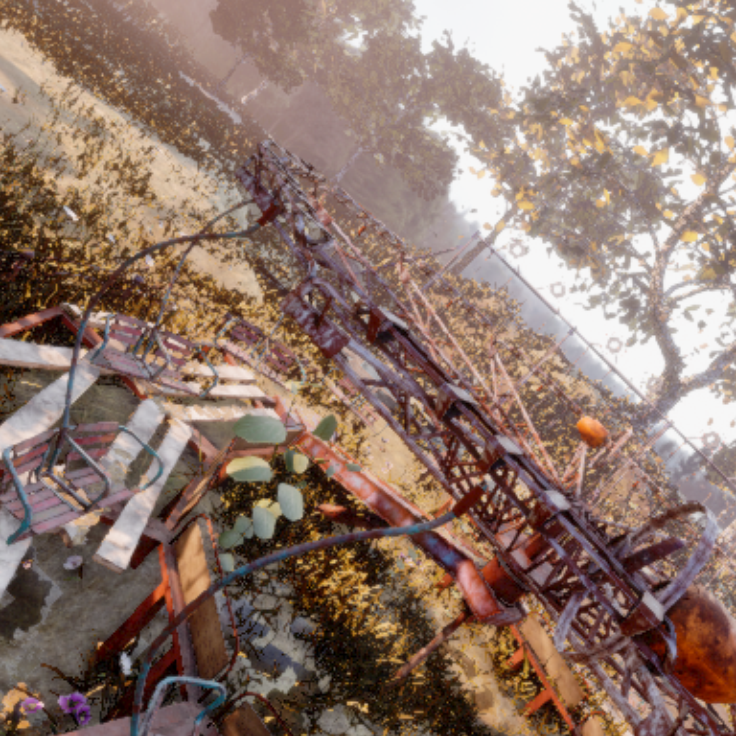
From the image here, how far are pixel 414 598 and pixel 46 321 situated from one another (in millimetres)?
6655

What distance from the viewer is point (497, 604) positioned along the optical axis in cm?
665

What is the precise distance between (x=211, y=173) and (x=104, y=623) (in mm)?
16496

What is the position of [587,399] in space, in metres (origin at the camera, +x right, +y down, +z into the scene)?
(12.52, 1.80, 33.45)

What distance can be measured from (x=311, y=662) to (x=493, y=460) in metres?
5.58

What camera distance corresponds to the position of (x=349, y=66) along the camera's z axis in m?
61.4

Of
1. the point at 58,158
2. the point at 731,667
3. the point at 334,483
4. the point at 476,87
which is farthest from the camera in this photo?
the point at 476,87

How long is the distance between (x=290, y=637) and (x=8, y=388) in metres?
4.16

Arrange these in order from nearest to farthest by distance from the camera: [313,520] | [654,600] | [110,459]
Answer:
1. [654,600]
2. [110,459]
3. [313,520]

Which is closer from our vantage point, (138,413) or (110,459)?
(110,459)

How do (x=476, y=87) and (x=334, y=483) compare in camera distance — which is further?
(x=476, y=87)

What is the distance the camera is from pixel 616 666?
5.17 metres

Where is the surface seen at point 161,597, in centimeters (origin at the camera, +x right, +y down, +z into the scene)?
(-178, 203, 562)

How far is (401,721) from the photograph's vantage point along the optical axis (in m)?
7.31

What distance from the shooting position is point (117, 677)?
590 centimetres

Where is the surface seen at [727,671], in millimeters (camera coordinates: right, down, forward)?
(1627, 1373, 2581)

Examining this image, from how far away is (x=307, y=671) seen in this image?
696 centimetres

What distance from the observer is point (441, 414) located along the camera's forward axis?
2.60 m

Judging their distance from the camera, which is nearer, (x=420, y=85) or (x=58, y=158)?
(x=58, y=158)

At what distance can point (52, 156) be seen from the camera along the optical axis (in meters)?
13.1

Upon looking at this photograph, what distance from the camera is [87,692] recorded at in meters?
5.66

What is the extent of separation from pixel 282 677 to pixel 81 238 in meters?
8.40

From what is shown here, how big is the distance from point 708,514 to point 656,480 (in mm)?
37489
